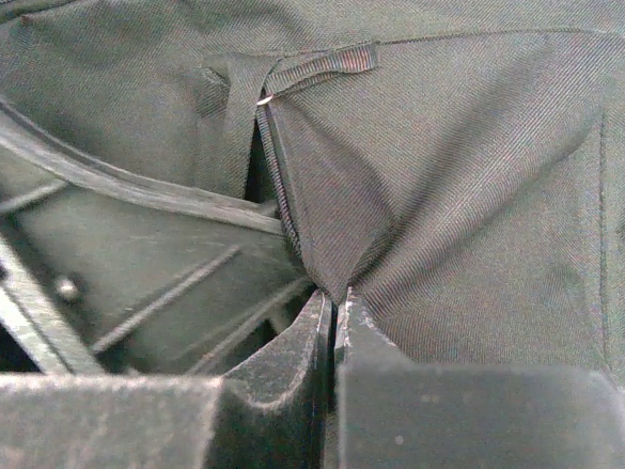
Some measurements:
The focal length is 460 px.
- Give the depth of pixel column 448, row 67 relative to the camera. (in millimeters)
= 187
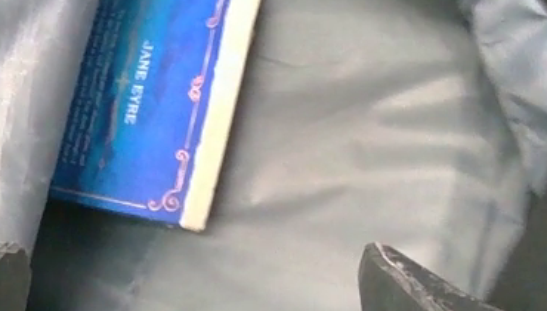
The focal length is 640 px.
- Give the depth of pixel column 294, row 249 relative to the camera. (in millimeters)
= 337
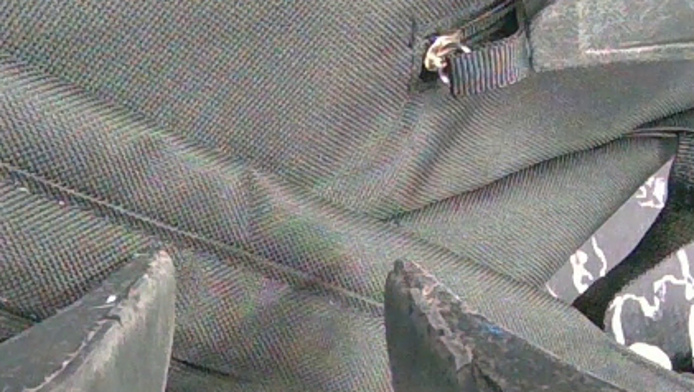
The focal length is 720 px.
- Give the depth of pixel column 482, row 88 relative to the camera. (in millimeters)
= 174
